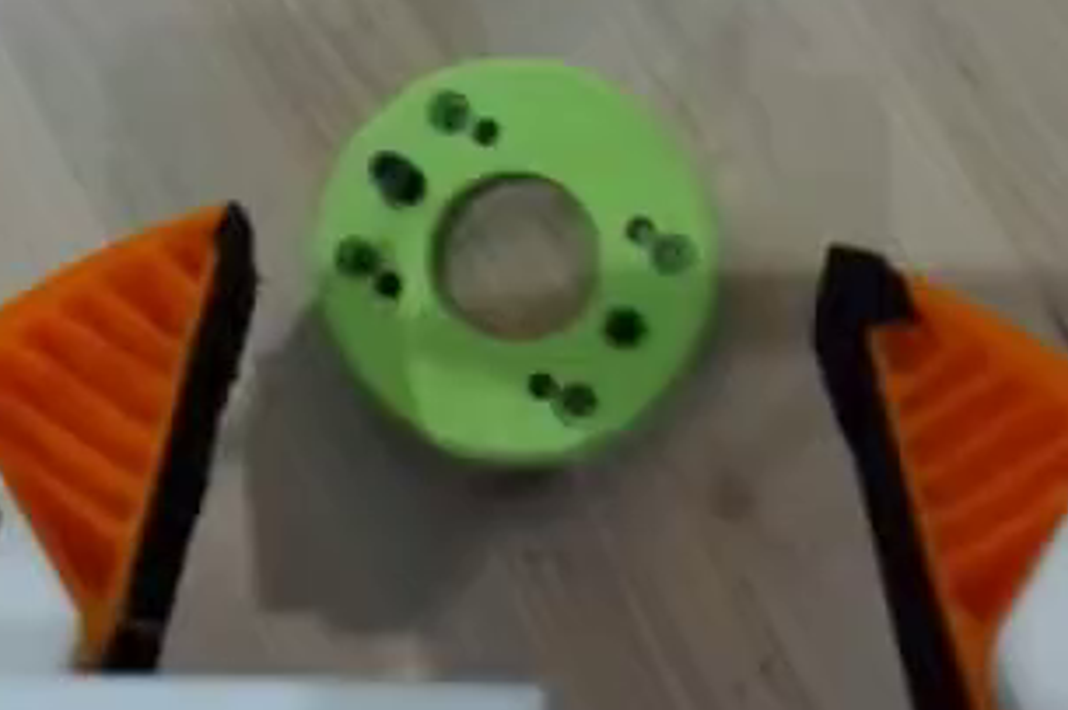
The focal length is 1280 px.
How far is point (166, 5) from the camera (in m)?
0.307
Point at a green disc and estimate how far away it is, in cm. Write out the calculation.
Location: (519, 400)
Opposite edges: (377, 117), (656, 397)
Size in the image = √((656 − 377)² + (397 − 117)²) = 395 px
Real size ≈ 8.6 cm
Depth = focal length × real size ÷ size in the image = 1280 × 8.6 ÷ 395 = 27.9 cm
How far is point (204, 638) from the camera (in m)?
0.295
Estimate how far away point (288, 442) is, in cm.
29.8
